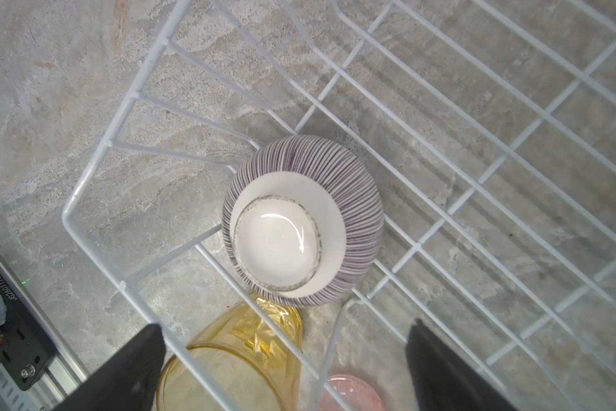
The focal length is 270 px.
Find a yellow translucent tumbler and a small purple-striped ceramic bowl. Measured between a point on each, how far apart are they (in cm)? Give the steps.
Yellow translucent tumbler: pixel (239, 350), depth ≈ 15.1 cm
Small purple-striped ceramic bowl: pixel (302, 210), depth ≈ 13.7 cm
Difference across the image ≈ 8.1 cm
Depth difference = 15.1 - 13.7 = 1.4 cm
Straight-line distance = √(difference across the image² + depth difference²) = √(8.1² + 1.4²) = 8.2 cm
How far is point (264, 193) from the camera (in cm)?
15.1
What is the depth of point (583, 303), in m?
0.180
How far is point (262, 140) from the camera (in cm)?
23.0
